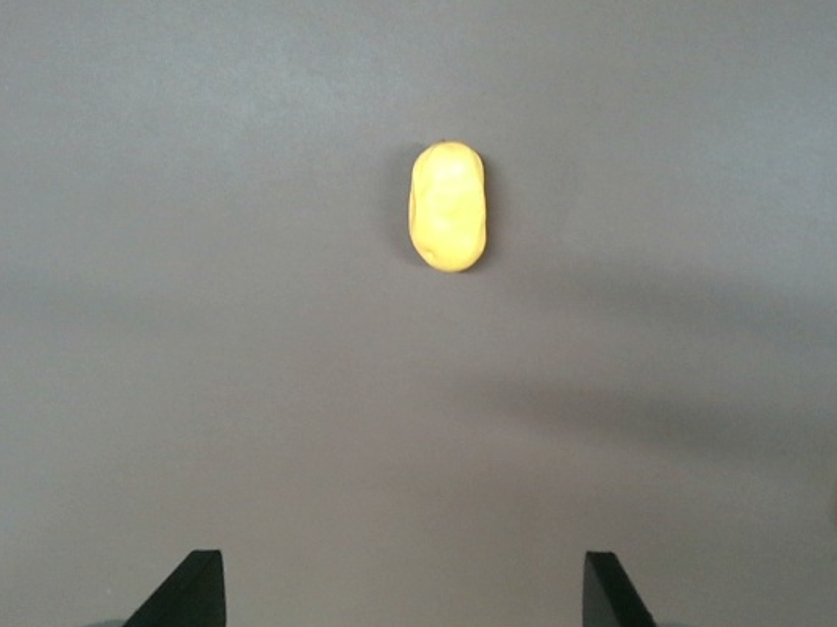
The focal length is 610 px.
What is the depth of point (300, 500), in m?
0.55
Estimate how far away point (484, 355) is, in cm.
50.2
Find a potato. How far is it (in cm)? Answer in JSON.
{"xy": [451, 207], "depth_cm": 41.1}
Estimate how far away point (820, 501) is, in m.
0.52
